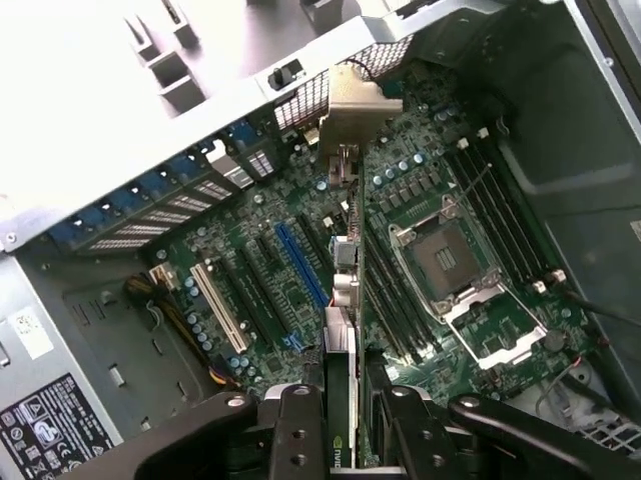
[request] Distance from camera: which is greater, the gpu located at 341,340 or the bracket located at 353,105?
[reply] the gpu
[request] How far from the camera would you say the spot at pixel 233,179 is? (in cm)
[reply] approx. 30.2 centimetres
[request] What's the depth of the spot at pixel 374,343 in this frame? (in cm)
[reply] approx. 35.6 centimetres
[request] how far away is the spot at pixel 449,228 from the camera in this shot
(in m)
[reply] approx. 0.353 metres
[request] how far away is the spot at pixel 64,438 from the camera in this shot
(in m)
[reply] approx. 0.211 metres
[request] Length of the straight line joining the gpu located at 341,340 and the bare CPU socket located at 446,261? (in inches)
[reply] approx. 9.2 inches
